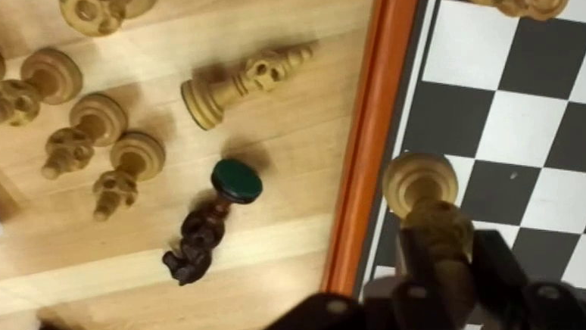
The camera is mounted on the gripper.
From where the picture was taken, the chess board at (369, 125) is about 29 centimetres away.
The distance between the lens and the point at (459, 94) is 28 centimetres.
The point at (450, 294) sits 14 centimetres from the camera.
